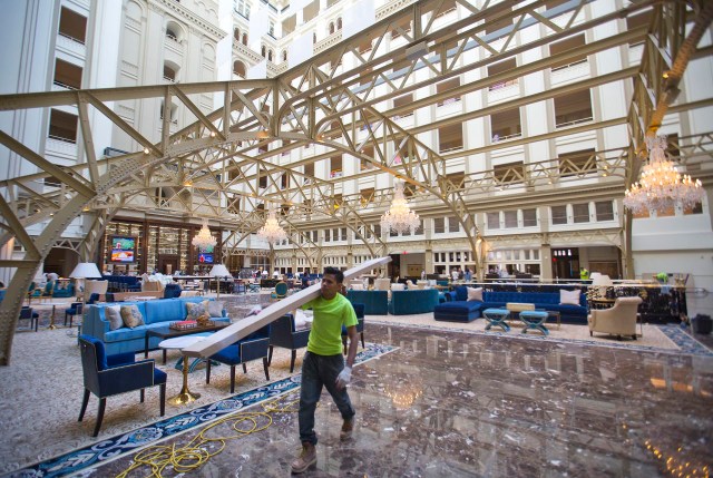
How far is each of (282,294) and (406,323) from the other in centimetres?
677

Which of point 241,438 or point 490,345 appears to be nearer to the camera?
point 241,438

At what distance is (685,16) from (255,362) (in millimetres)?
7650

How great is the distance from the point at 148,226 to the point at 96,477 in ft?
70.8

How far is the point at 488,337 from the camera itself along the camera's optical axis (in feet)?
23.9

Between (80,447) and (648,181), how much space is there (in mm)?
10942

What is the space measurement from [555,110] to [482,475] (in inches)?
804

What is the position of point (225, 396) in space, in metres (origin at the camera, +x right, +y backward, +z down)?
(-1.56, -3.92, 1.87)

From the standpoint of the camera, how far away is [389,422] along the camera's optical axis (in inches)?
123

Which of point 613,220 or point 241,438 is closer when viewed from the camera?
point 241,438

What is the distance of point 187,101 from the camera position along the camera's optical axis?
6.38 metres

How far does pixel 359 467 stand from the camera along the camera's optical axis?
2.42 metres

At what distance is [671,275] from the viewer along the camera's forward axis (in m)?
12.7

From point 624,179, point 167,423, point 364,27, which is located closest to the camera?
point 167,423

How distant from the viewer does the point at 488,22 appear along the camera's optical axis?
4934 mm

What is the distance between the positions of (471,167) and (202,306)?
655 inches

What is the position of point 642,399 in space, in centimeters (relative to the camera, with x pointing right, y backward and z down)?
(322, -371, 181)

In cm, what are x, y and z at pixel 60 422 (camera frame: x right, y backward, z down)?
(-290, -323, 180)

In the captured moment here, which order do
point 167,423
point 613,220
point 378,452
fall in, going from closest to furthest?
point 378,452
point 167,423
point 613,220

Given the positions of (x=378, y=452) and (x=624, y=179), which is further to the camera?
(x=624, y=179)

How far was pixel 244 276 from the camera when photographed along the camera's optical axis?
2438cm

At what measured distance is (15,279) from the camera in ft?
17.2

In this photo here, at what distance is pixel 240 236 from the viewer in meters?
26.5
